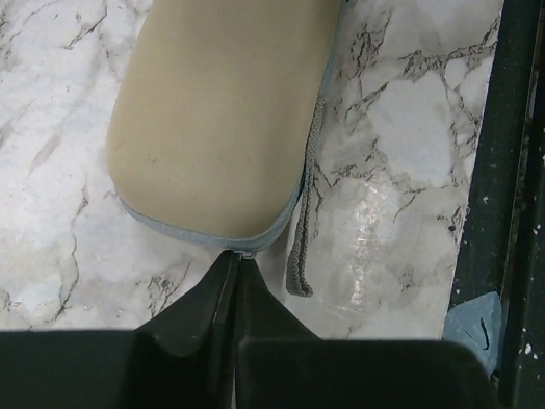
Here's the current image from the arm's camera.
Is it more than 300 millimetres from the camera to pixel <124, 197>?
no
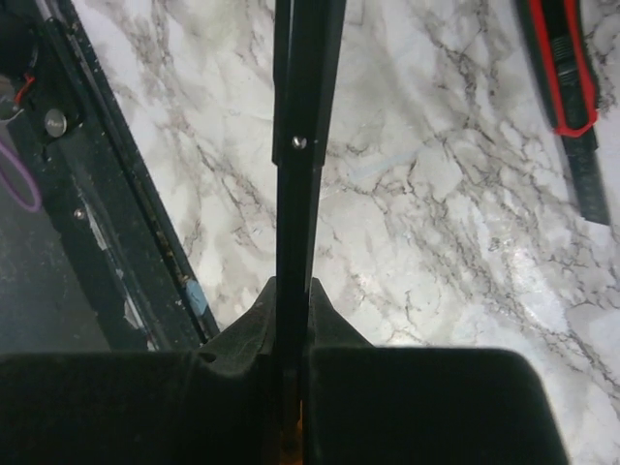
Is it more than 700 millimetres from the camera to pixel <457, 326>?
no
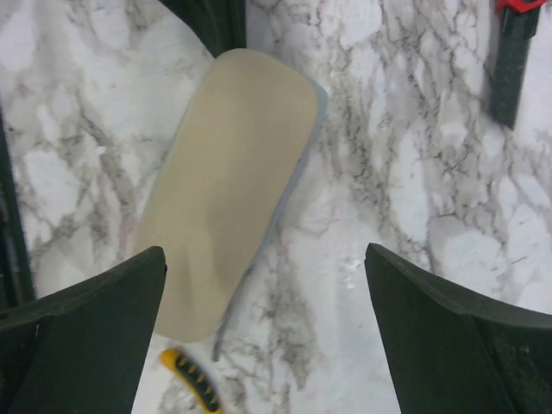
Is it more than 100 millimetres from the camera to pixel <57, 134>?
yes
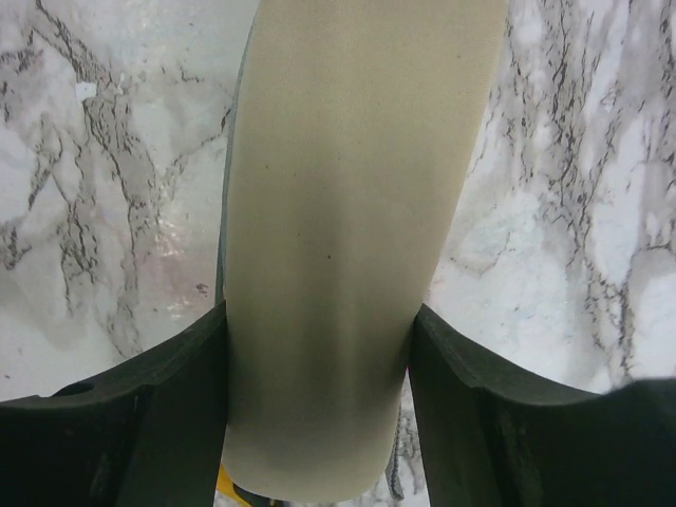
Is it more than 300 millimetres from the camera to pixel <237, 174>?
no
